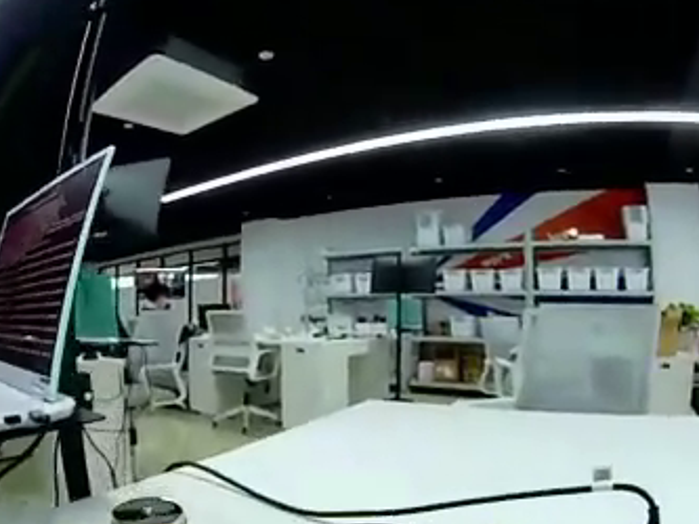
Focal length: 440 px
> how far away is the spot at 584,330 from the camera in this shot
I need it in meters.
1.257 m
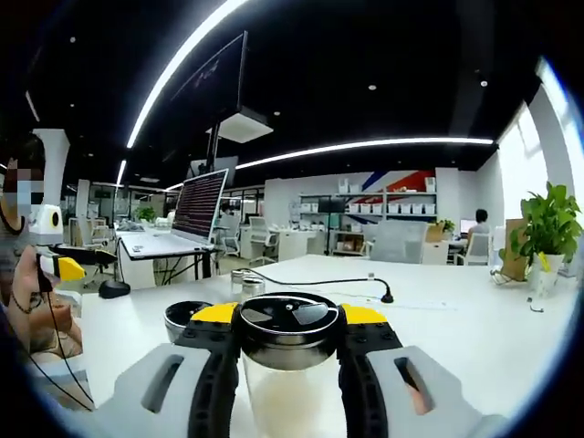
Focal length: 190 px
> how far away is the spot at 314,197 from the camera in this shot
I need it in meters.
5.375 m
